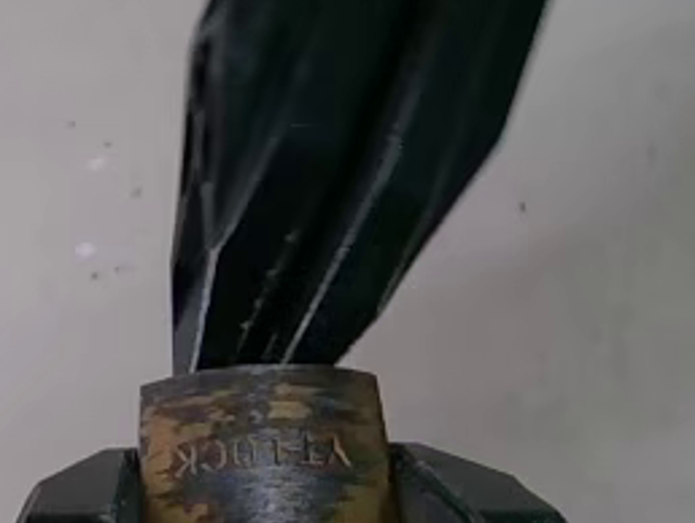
Distance (the surface at column 133, row 225, the surface at column 173, row 502) = 7.8 inches
viewer distance to the surface at column 343, row 79 = 4.1 inches
the surface at column 356, row 311 depth from viewpoint = 4.2 inches
nearer item, the surface at column 133, row 225 vs the surface at column 208, row 381 = the surface at column 208, row 381
depth gap the surface at column 685, row 335 vs the surface at column 173, row 502 = 5.1 inches
the surface at column 405, row 68 distance from lens = 4.1 inches
distance the surface at column 343, row 79 to the surface at column 208, row 381 = 1.2 inches
direct distance the surface at column 356, row 311–the surface at column 685, row 335 = 5.2 inches
